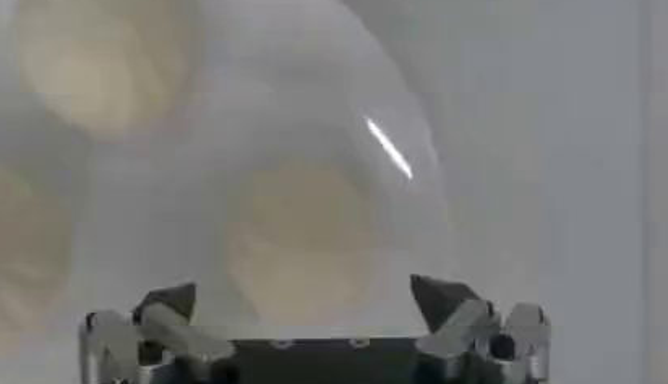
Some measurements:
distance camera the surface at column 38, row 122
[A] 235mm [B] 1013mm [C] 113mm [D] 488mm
[A] 235mm
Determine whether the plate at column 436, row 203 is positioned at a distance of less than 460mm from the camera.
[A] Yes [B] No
[A] Yes
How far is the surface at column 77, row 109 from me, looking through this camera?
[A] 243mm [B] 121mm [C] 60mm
[A] 243mm
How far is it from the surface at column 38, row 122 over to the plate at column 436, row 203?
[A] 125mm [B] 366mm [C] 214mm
[C] 214mm
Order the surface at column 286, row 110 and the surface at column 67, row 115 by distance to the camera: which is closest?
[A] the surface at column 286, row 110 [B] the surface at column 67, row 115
[B] the surface at column 67, row 115
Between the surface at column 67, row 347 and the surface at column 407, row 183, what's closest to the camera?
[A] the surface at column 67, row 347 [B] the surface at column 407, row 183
[A] the surface at column 67, row 347
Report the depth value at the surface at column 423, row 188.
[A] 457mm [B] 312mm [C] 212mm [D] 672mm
[B] 312mm
